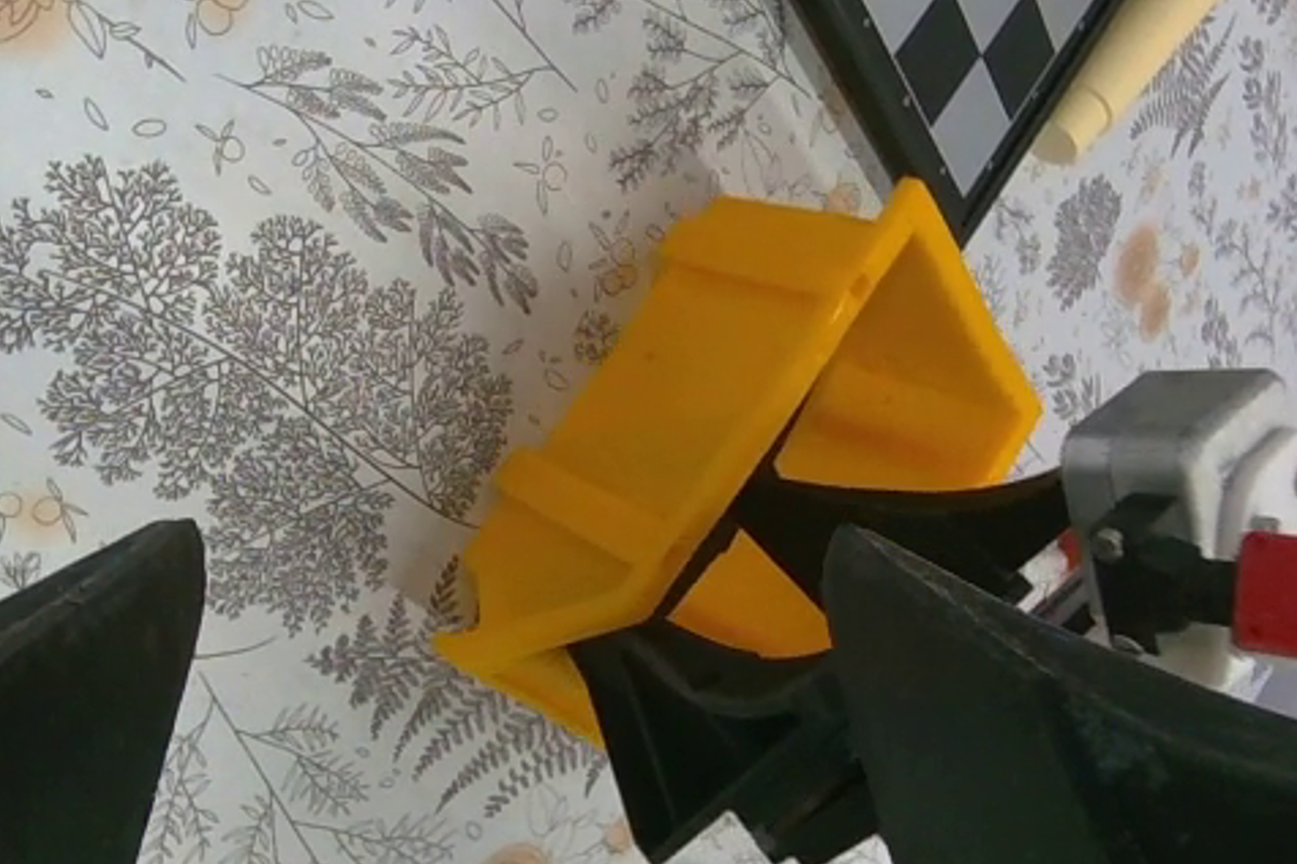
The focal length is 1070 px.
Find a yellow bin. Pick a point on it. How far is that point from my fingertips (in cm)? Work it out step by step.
Where the fingertips would meet: pixel (511, 548), depth ≈ 14.9 cm
Yellow bin: pixel (777, 312), depth ≈ 29.0 cm
Forward = object depth - fingertip depth = 29.0 - 14.9 = 14.1 cm
Right of the fingertips ≈ 7.0 cm
Down from the fingertips ≈ -4.7 cm
Straight-line distance = √(forward² + right² + down²) = √(14.1² + 7.0² + (-4.7)²) = 16.4 cm
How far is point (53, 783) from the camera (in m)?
0.102
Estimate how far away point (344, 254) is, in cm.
28.1
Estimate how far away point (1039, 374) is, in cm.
50.5
